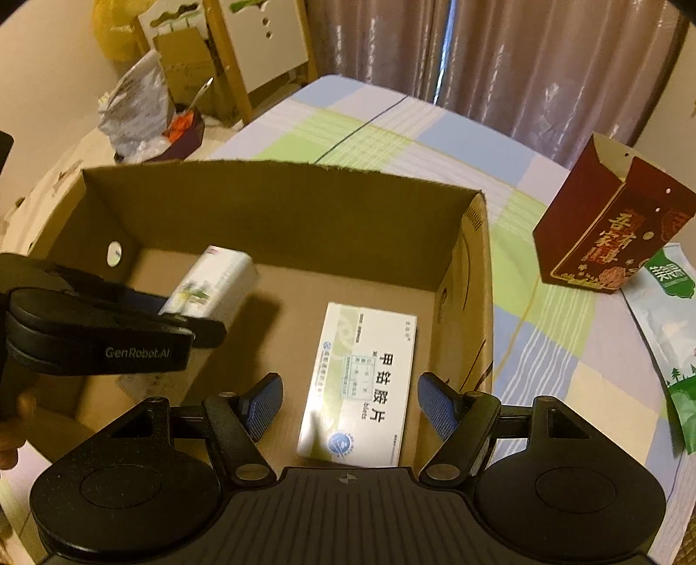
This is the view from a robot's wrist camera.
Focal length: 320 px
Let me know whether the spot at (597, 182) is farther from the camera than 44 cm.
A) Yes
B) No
B
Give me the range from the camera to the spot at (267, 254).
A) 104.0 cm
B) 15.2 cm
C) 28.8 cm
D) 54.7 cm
C
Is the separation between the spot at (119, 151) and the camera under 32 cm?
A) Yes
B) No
B
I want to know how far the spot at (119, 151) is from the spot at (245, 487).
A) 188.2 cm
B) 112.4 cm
B
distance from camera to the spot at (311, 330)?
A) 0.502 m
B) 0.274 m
B
